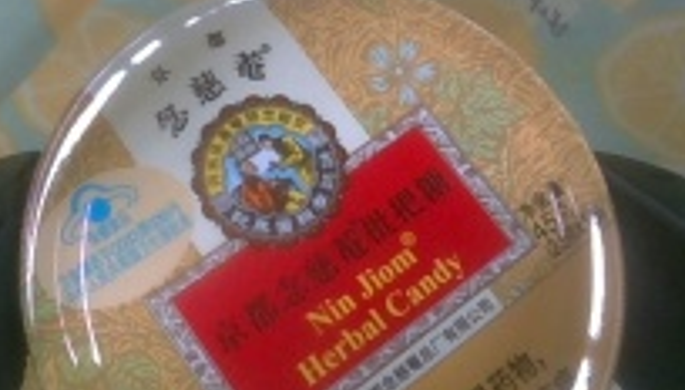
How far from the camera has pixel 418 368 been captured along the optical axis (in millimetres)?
72

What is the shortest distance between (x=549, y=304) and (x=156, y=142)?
0.042m

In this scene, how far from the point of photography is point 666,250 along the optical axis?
0.080 m

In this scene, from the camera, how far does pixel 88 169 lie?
0.228 feet

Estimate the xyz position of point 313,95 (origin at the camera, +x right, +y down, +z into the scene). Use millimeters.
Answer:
(-3, -10, 76)

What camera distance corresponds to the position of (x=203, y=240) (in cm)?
7.1

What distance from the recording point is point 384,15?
0.079m

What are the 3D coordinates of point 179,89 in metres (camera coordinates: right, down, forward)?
(-0.017, -0.011, 0.073)

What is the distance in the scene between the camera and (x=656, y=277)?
82 mm

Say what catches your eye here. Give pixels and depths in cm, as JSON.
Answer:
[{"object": "round gold candy tin", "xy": [317, 267], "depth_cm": 7.2}]

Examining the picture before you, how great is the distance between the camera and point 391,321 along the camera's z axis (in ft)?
0.239

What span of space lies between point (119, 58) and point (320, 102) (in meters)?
0.022

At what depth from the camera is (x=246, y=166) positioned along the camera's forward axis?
7.3cm

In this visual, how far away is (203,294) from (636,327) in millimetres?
49

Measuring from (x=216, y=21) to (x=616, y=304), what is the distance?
0.163 feet
